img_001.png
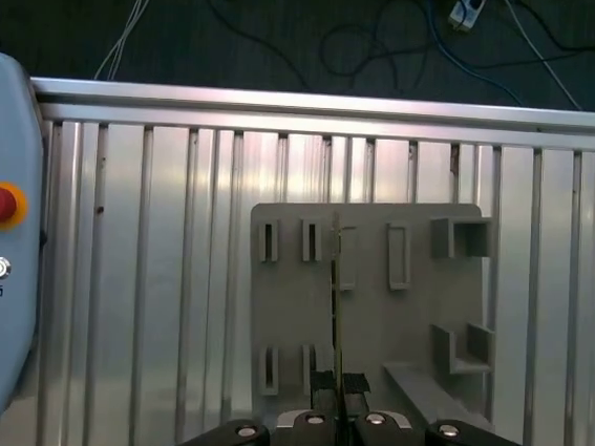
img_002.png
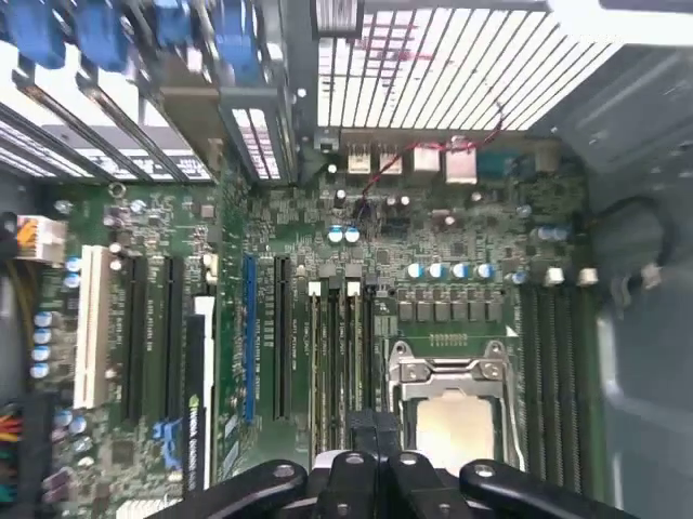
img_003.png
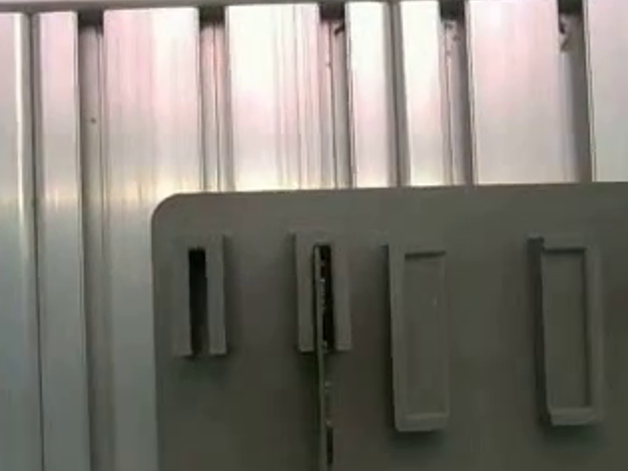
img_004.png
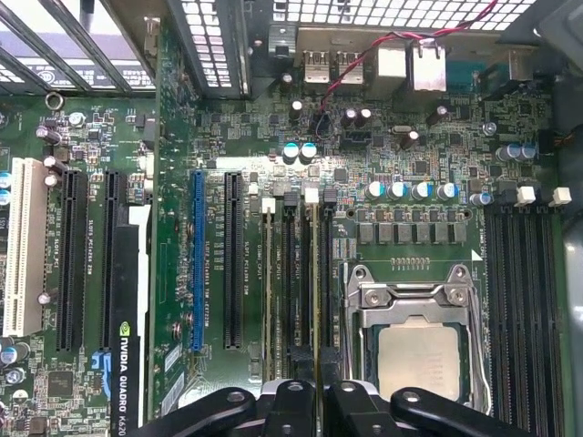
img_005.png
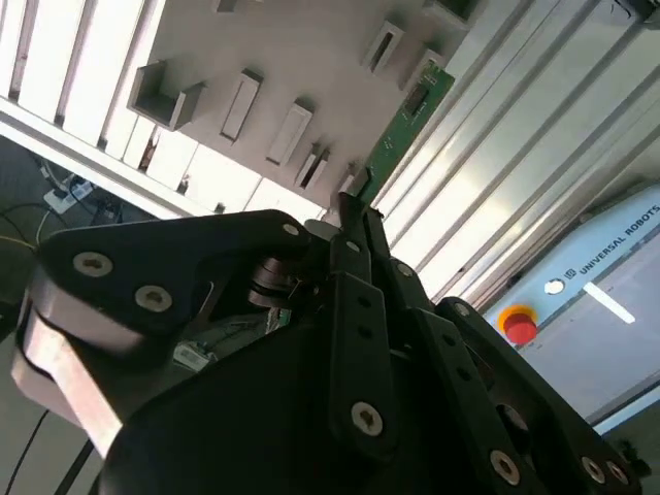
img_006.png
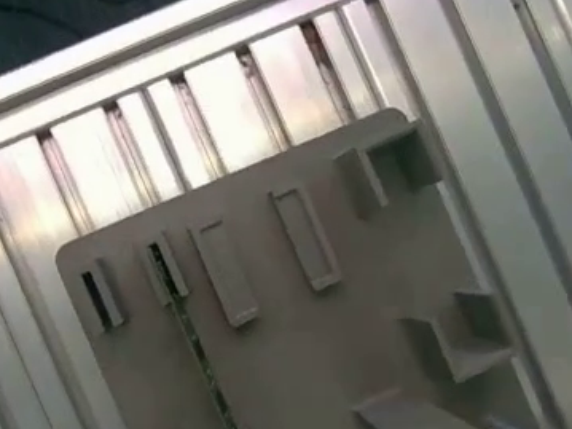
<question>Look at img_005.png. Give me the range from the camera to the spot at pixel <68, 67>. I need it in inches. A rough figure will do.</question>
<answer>13 in.</answer>
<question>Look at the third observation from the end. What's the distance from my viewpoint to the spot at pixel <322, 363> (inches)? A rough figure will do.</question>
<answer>6 in.</answer>
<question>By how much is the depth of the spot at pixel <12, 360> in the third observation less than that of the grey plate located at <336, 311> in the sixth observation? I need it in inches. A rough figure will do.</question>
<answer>4 in.</answer>
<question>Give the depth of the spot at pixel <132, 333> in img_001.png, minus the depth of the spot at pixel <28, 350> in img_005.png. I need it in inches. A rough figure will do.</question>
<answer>11 in.</answer>
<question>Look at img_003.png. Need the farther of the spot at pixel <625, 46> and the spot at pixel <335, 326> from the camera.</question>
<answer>The spot at pixel <625, 46>.</answer>
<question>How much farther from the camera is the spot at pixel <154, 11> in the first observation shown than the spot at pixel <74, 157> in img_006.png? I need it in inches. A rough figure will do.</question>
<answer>34 in.</answer>
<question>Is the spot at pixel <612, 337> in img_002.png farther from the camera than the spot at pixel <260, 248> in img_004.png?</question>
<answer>Yes.</answer>
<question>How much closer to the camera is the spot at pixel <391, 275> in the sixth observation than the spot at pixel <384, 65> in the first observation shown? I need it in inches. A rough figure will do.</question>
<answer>34 in.</answer>
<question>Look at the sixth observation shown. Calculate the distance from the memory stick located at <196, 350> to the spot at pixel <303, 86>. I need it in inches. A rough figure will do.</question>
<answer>6 in.</answer>
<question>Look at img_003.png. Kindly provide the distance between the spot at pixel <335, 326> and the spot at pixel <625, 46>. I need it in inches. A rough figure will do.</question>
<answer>5 in.</answer>
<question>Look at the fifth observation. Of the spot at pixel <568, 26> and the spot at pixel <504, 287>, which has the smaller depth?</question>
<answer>The spot at pixel <568, 26>.</answer>
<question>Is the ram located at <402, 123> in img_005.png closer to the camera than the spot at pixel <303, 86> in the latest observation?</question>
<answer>Yes.</answer>
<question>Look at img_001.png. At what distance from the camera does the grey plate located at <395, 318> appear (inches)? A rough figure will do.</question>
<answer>14 in.</answer>
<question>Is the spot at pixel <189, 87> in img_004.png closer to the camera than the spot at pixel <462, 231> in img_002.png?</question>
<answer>Yes.</answer>
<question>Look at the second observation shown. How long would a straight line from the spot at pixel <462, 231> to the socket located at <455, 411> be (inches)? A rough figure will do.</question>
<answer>4 in.</answer>
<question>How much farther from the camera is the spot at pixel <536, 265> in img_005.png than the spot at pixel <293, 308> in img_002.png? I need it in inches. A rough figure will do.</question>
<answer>5 in.</answer>
